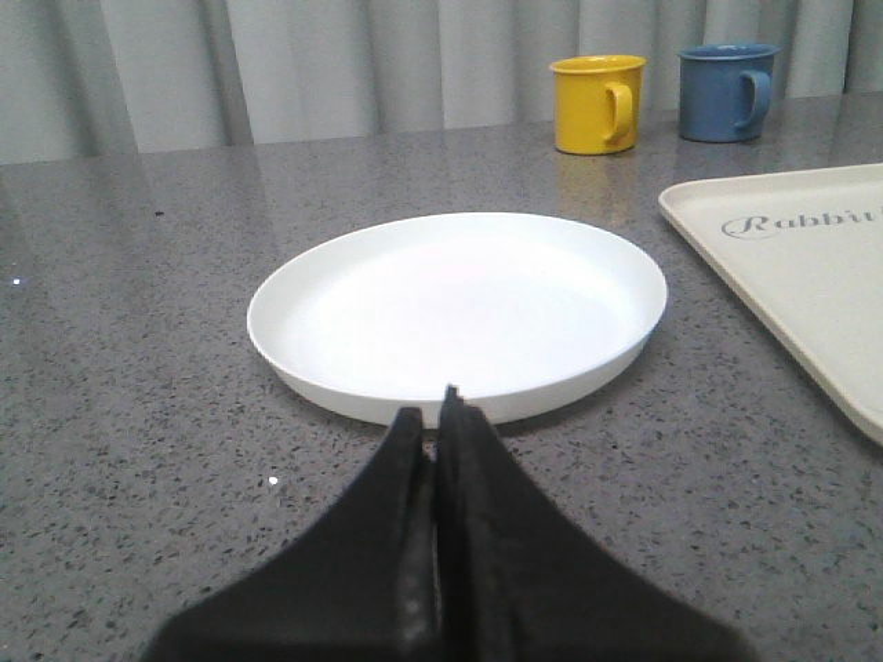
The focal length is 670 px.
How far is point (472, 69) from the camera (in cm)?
67.7
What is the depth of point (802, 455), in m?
0.21
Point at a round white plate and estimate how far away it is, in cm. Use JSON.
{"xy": [455, 308], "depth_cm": 32.7}
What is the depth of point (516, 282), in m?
0.35
